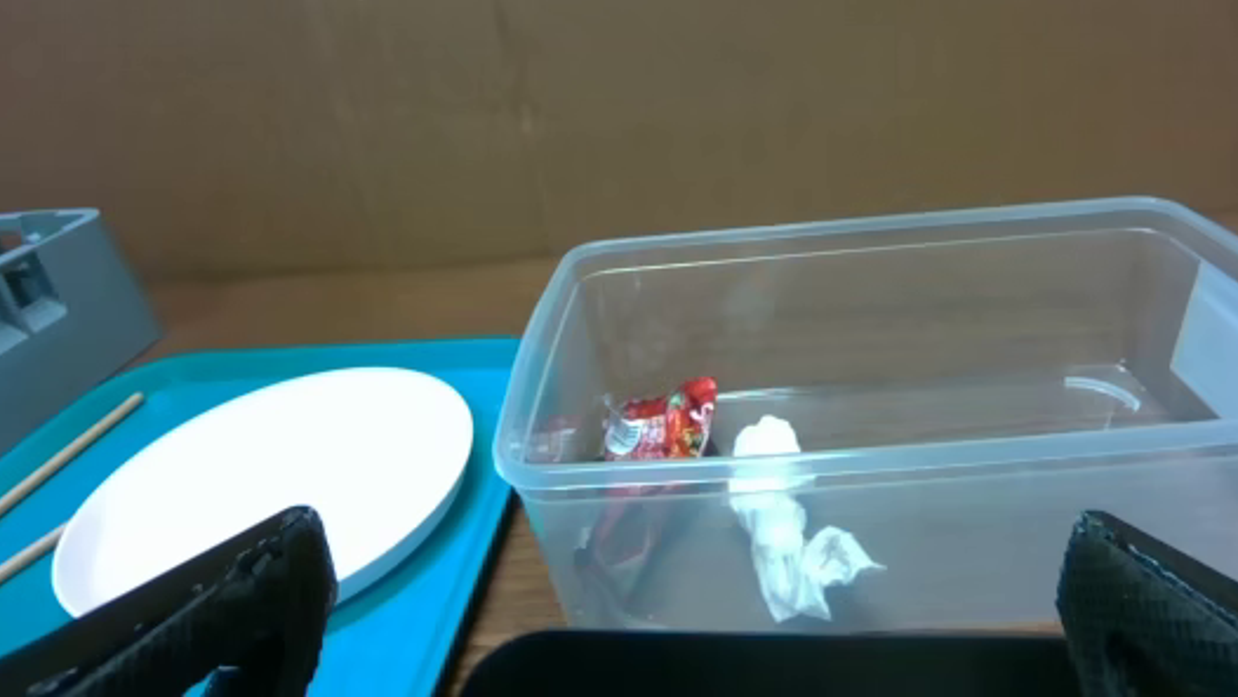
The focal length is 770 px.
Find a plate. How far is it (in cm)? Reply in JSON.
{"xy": [347, 441], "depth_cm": 42.5}
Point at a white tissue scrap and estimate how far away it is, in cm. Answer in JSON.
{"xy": [801, 566], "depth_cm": 28.0}
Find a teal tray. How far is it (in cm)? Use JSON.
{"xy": [394, 629], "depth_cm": 31.4}
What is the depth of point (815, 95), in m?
0.587
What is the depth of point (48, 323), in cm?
49.0
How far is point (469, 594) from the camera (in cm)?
31.3
